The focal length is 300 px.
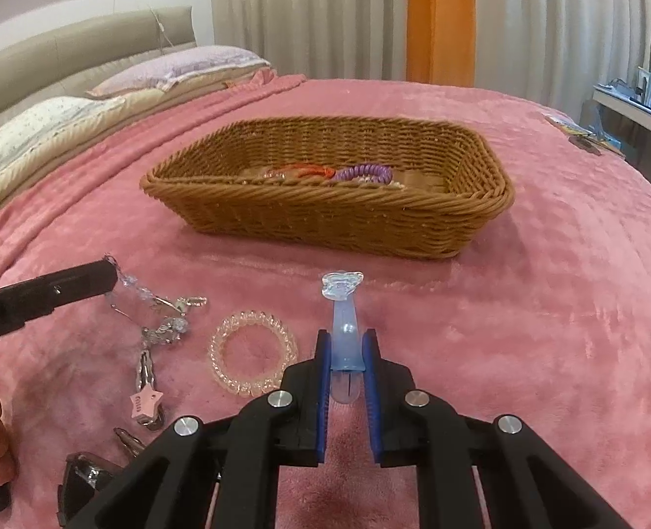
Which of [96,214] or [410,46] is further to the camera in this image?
[410,46]

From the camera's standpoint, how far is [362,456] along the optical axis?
111 millimetres

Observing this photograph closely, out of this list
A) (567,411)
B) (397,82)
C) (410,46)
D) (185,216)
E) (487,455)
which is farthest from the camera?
(410,46)

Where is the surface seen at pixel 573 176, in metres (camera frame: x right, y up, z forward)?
(0.365, 0.133, 0.324)

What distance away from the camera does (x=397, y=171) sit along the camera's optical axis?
0.986ft

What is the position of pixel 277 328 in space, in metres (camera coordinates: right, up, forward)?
(-0.028, -0.036, 0.170)

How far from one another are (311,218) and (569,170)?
427mm

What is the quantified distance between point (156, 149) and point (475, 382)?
659 mm

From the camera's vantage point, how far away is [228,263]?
0.22m

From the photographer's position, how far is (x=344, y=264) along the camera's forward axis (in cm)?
20.9

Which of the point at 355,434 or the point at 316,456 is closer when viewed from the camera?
the point at 316,456

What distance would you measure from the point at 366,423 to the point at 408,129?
0.931 ft

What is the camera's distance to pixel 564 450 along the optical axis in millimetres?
89

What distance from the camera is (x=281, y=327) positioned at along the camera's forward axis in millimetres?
170

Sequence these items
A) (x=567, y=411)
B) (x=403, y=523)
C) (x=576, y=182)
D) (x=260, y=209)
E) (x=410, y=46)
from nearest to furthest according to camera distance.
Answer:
(x=403, y=523)
(x=567, y=411)
(x=260, y=209)
(x=576, y=182)
(x=410, y=46)

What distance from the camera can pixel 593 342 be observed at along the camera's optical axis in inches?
5.13

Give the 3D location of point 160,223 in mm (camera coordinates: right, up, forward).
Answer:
(-175, 43, 283)

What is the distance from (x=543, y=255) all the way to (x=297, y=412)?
225 mm

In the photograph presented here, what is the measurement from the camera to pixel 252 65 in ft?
3.70

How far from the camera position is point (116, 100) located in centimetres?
60.4

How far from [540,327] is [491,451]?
128 millimetres

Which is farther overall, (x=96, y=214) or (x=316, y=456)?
(x=96, y=214)

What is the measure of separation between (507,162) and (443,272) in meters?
0.27
